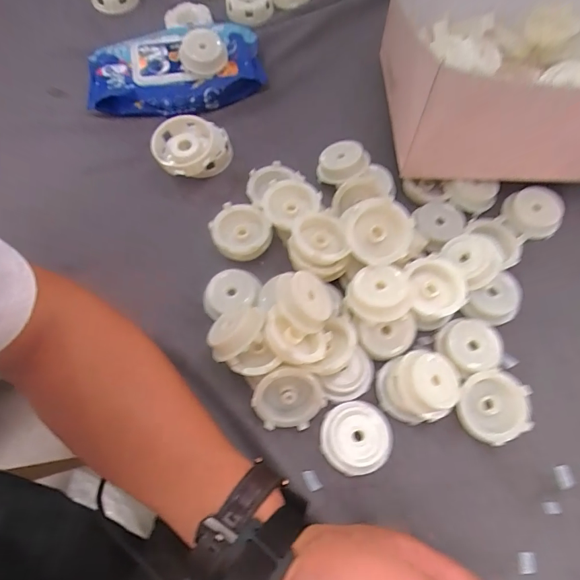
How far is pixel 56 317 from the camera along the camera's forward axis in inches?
10.90

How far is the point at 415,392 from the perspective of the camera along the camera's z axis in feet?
1.007

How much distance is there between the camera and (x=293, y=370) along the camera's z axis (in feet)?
0.989

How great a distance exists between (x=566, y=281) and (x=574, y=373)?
0.085 m

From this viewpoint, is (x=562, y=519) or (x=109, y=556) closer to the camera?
(x=562, y=519)

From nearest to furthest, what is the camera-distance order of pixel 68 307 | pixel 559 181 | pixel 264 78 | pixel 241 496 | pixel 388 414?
1. pixel 241 496
2. pixel 68 307
3. pixel 388 414
4. pixel 559 181
5. pixel 264 78

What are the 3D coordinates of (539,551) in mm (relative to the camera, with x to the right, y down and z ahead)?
(185, 193, 285)

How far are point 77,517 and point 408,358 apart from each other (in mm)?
384

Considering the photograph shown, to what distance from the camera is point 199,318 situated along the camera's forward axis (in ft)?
1.198

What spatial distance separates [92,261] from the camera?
39.1 centimetres

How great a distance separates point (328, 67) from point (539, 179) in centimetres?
32.3

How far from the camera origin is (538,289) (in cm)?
35.5

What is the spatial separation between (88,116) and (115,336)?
12.47 inches

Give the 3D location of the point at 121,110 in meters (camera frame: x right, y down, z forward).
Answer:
(-0.200, -0.212, 0.457)

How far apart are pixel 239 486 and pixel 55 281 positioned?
0.662 ft

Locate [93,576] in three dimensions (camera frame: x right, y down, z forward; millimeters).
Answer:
(-198, 290, 390)

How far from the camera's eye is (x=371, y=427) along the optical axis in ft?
1.001

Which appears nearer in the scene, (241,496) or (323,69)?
(241,496)

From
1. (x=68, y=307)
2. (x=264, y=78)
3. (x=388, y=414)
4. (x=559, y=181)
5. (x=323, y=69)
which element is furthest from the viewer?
(x=323, y=69)

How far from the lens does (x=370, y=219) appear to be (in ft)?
1.095

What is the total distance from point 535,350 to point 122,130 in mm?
489

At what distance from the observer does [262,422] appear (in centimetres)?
31.6

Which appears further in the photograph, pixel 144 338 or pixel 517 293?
pixel 517 293
